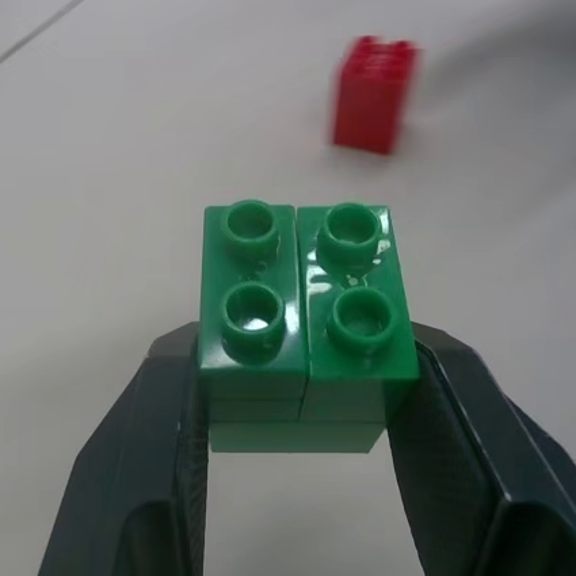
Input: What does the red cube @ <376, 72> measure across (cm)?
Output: Around 2.8 cm.
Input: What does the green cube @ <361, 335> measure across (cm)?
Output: Around 1.6 cm.
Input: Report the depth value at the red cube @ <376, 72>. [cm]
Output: Around 22.0 cm.
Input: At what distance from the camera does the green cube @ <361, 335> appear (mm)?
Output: Around 75 mm.
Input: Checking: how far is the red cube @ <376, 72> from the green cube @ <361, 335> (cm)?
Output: Around 18.0 cm.
